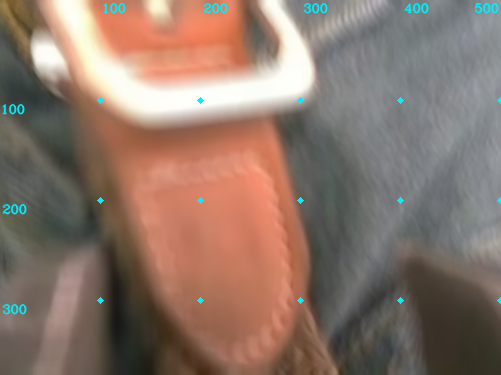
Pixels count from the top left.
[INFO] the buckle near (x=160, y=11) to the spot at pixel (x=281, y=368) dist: 5.3 centimetres
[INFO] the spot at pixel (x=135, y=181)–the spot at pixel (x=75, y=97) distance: 1.4 centimetres
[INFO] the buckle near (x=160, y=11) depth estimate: 10.5 centimetres
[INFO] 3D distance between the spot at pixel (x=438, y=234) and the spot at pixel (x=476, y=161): 1.8 centimetres
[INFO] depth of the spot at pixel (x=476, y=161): 14.0 centimetres
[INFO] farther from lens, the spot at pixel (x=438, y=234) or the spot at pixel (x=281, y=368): the spot at pixel (x=438, y=234)
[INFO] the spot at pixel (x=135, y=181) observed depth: 9.7 centimetres
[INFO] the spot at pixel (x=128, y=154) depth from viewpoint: 9.7 centimetres
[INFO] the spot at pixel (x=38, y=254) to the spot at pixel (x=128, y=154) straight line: 2.0 centimetres
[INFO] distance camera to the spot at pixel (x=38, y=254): 8.2 centimetres
